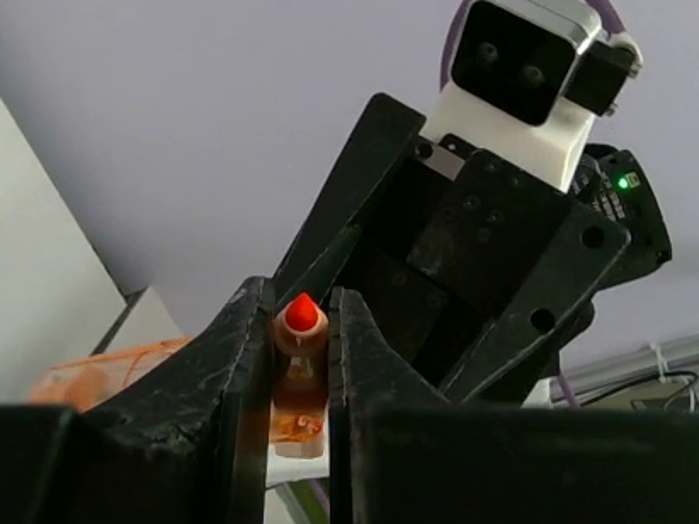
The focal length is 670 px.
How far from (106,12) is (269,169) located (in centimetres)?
23.5

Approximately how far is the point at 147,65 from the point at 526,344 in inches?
23.75

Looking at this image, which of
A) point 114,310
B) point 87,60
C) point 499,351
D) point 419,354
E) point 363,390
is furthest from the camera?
point 114,310

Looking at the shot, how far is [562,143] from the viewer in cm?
24.5

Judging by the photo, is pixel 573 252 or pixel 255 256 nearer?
pixel 573 252

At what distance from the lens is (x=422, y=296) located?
24.4 cm

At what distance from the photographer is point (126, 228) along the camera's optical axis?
0.78 meters

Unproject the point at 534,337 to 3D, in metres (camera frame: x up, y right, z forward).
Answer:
(-0.023, 0.057, 0.209)

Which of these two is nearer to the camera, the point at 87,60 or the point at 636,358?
the point at 87,60

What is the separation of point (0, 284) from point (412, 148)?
0.50 meters

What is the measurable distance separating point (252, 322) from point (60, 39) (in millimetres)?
685

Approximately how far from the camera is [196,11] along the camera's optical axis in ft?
2.18

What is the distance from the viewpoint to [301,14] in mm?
661

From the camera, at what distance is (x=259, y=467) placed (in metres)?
0.11

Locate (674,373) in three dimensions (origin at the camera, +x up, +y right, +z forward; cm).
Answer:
(-12.8, 37.6, 78.9)

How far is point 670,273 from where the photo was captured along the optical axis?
0.76 meters

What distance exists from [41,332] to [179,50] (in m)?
0.32

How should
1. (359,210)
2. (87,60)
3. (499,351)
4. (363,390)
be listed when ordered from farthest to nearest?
(87,60) → (359,210) → (499,351) → (363,390)

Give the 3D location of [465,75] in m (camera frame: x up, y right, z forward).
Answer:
(0.071, 0.044, 0.251)

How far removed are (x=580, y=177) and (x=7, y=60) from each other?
643 millimetres

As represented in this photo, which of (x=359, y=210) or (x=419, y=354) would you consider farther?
(x=419, y=354)

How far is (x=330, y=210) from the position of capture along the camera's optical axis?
22.4 cm

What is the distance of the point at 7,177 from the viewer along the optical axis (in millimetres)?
647
